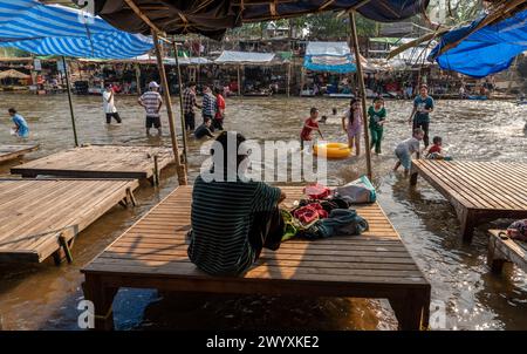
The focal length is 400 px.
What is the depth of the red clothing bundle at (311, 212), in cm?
439.8
